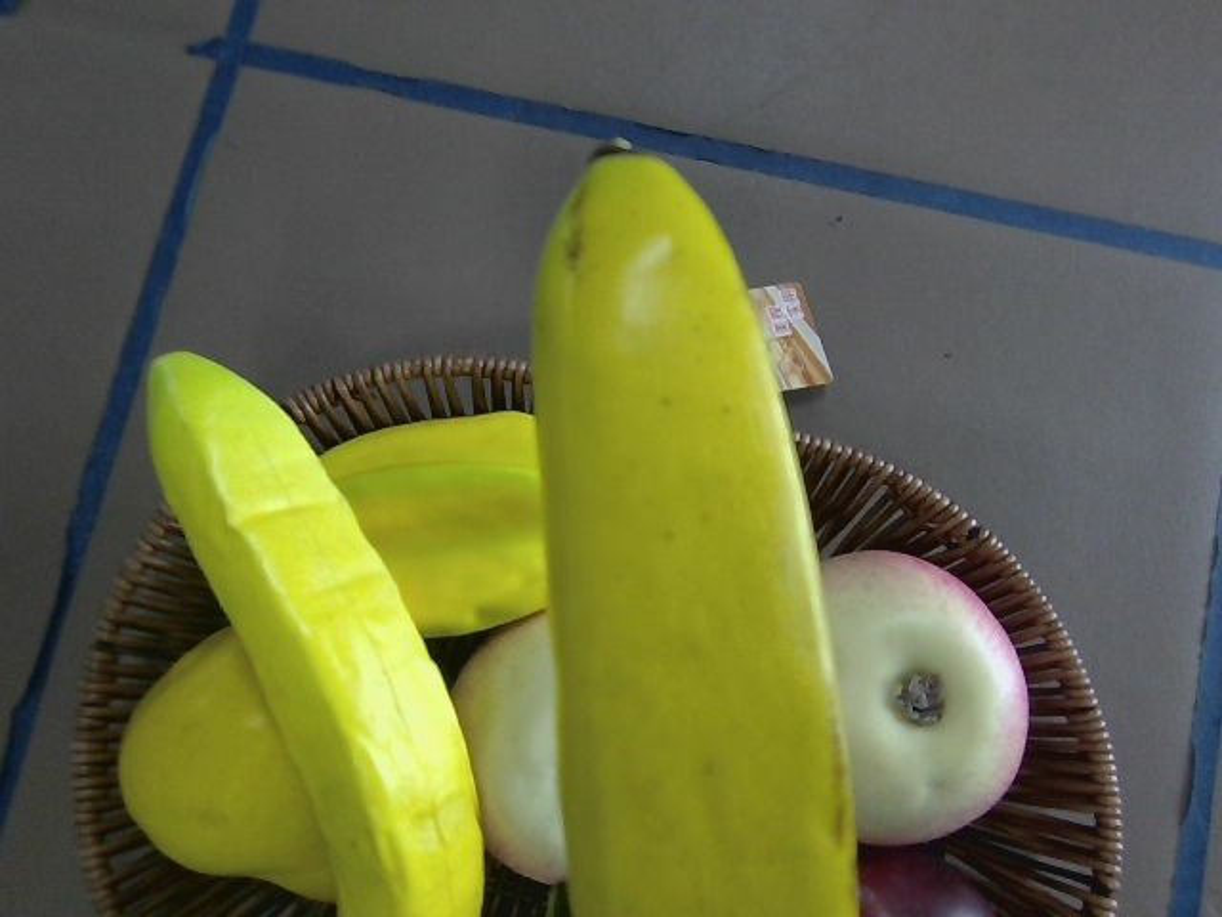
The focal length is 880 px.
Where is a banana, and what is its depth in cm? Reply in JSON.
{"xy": [707, 793], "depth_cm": 9.8}
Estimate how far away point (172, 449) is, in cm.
22.0
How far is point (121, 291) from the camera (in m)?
0.330
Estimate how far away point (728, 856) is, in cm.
9.7
